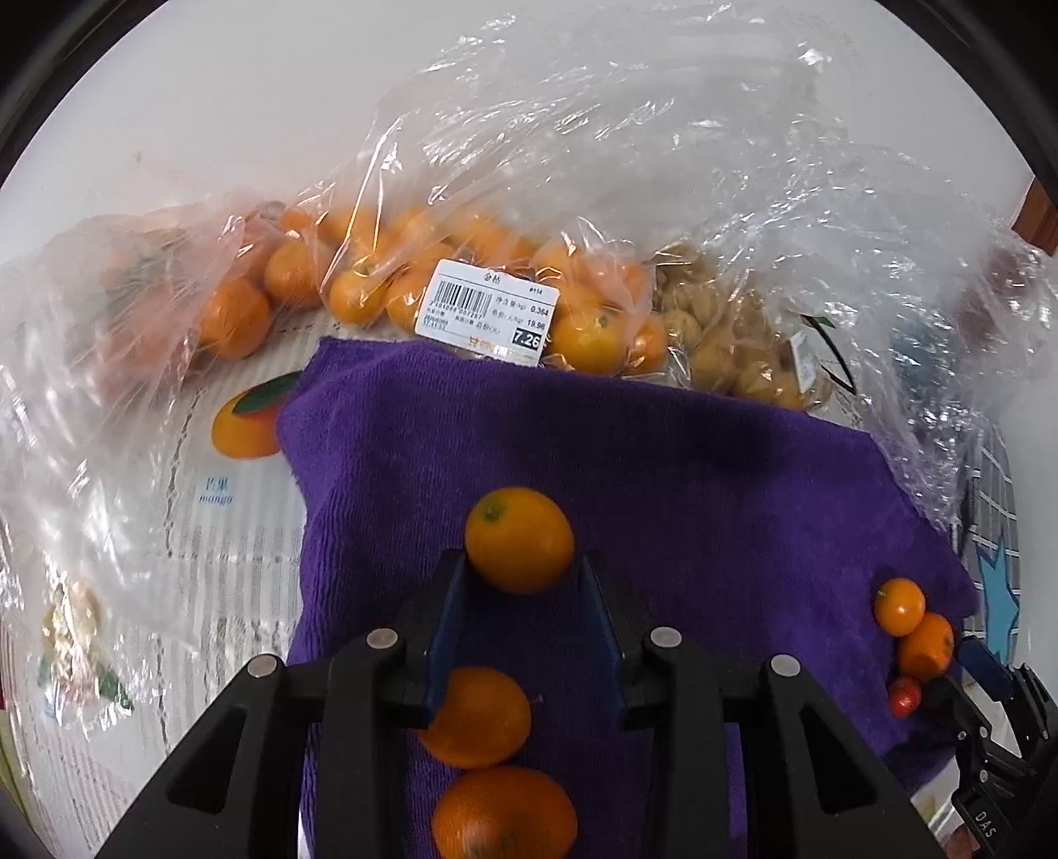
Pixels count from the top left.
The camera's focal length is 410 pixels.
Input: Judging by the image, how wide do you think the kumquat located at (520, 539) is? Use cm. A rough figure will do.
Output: 3cm
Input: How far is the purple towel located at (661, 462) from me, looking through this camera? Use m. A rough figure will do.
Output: 0.15m
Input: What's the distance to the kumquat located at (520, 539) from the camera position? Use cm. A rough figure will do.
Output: 11cm
